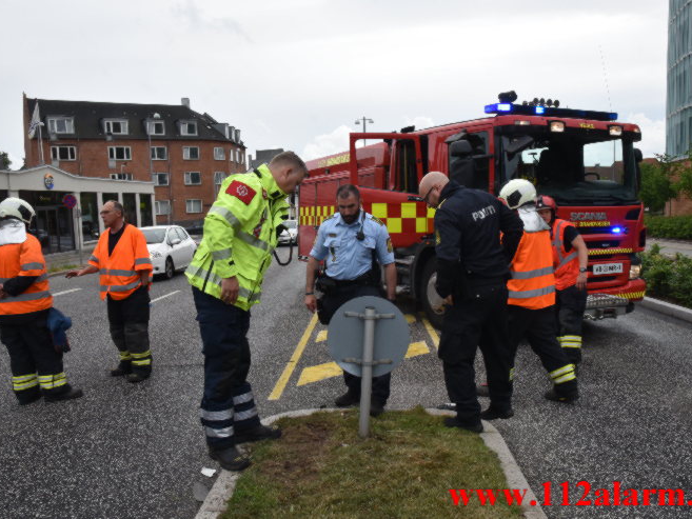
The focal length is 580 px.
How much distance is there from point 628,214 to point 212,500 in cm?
589

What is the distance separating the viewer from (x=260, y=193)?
12.0ft

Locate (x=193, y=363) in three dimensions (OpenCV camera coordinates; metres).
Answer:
(-1.68, 1.15, 6.45)

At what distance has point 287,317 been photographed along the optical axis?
926cm

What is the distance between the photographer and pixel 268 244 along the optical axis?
3768 mm

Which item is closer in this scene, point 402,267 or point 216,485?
point 216,485

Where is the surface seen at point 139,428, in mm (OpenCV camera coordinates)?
(-1592, 1309, 4524)

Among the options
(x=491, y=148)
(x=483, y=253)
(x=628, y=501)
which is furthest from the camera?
(x=491, y=148)

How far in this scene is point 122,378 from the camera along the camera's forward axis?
6001mm

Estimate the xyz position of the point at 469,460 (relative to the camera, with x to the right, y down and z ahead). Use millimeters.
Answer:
(755, 1232, 3545)

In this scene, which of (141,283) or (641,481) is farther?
(141,283)

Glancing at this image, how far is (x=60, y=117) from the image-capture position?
52920 mm

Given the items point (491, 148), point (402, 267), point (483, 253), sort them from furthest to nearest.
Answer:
1. point (402, 267)
2. point (491, 148)
3. point (483, 253)

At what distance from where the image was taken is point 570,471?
3.63 meters

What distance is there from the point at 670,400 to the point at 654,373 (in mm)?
845

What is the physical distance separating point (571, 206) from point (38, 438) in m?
5.74

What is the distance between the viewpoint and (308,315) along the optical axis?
939 centimetres

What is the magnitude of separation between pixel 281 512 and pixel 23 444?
7.84ft

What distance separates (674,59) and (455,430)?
4930cm

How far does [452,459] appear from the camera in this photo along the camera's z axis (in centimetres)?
356

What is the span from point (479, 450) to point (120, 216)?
4232 mm

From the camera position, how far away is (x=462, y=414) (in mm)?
4088

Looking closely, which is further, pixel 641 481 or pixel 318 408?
pixel 318 408
